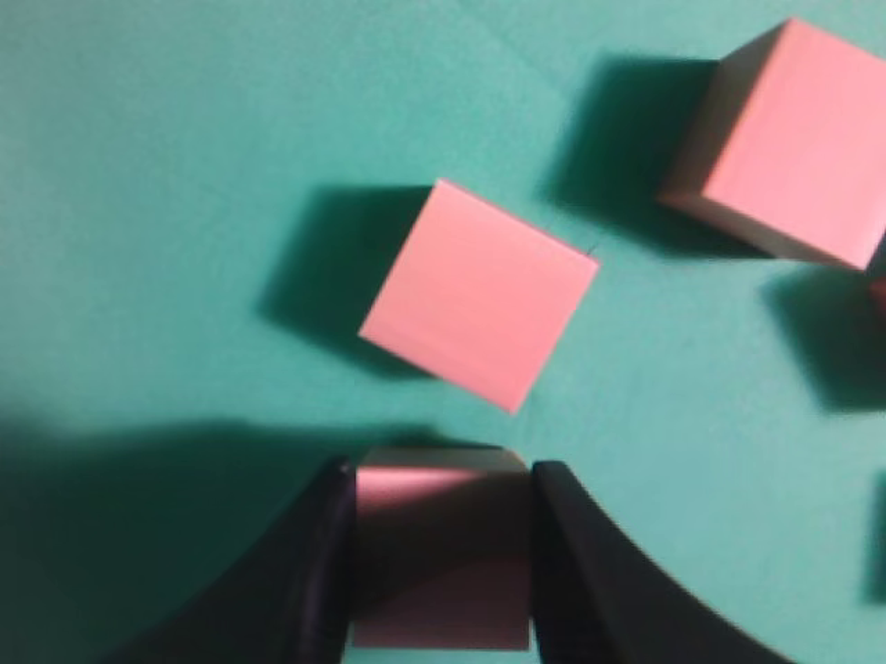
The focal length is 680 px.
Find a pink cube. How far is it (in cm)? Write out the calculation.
Location: (481, 293)
Endpoints: (399, 256), (556, 338)
Apparent size = sqrt((556 - 399)**2 + (338 - 256)**2) = 177 px
Real size ~ 2.9 cm
Distance from the camera = focal length * real size / apparent size = 680 * 2.9 / 177 = 11.1 cm
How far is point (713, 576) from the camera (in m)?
0.150
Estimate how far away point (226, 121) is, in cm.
14.0
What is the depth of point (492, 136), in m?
0.139
